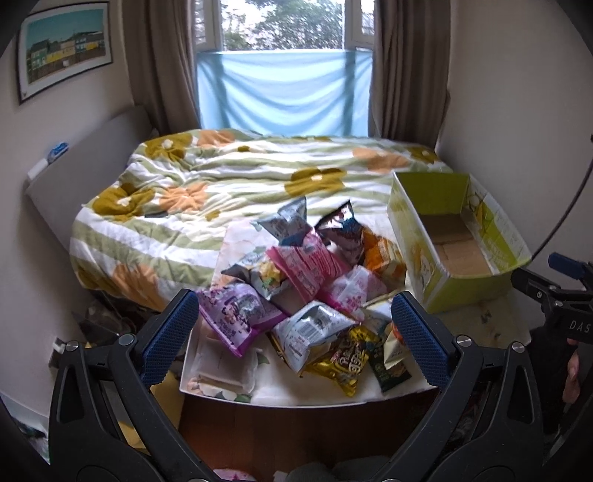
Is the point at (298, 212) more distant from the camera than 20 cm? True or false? true
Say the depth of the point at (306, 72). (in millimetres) approx. 1328 mm
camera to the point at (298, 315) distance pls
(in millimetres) approx. 306 mm
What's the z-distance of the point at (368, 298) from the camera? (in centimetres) approx. 35.8 cm
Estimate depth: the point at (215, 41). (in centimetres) approx. 112.6 cm
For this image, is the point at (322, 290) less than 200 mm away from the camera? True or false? false
